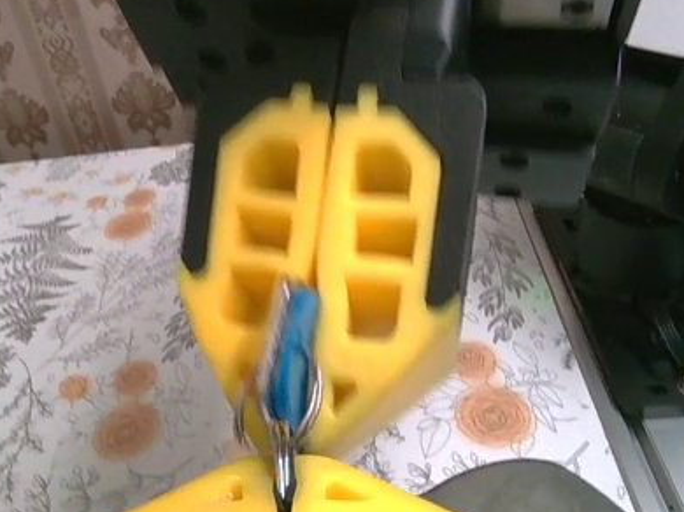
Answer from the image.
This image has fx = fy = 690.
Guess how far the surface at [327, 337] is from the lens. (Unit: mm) Around 117 mm.
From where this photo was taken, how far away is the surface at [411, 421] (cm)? Close to 37.2 cm.
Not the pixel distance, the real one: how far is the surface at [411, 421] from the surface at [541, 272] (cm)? The distance is about 14.7 cm.
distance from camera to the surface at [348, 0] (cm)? Somewhere near 12.6 cm.
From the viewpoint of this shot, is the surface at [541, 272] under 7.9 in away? No
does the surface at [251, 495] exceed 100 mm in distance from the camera No
